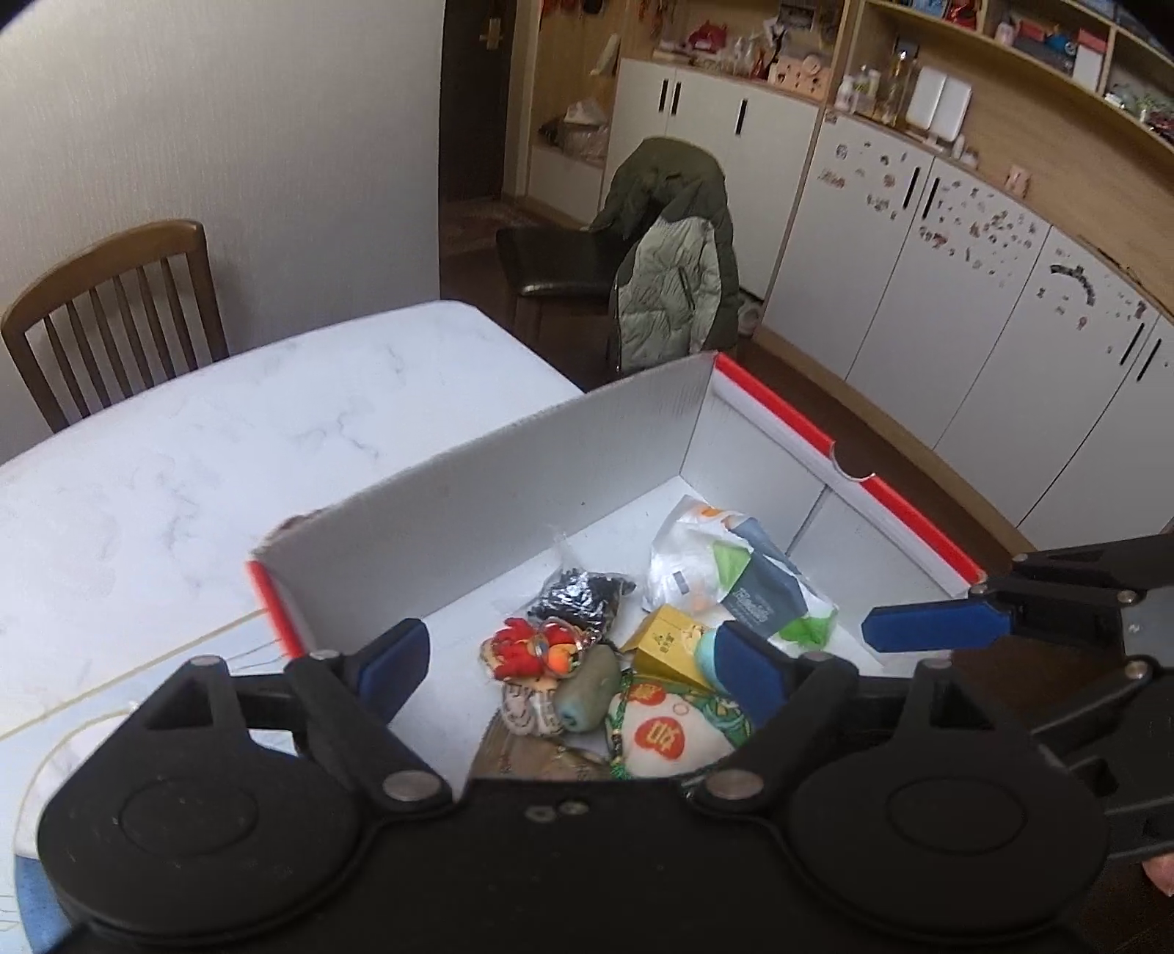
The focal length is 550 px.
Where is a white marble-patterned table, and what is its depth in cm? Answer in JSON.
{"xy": [221, 468], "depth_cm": 35.6}
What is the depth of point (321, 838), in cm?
4.6
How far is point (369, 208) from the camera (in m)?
1.03
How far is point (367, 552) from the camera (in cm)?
23.6
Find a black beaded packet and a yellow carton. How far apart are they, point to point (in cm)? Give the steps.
Black beaded packet: at (583, 590), depth ≈ 28.6 cm
Yellow carton: at (670, 635), depth ≈ 27.4 cm
Offset across the image ≈ 5.0 cm
Depth offset = 28.6 - 27.4 = 1.2 cm
Total distance = sqrt(offset across the image^2 + depth offset^2) = sqrt(5.0^2 + 1.2^2) = 5.1 cm
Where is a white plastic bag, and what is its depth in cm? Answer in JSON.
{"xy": [733, 572], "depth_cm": 28.6}
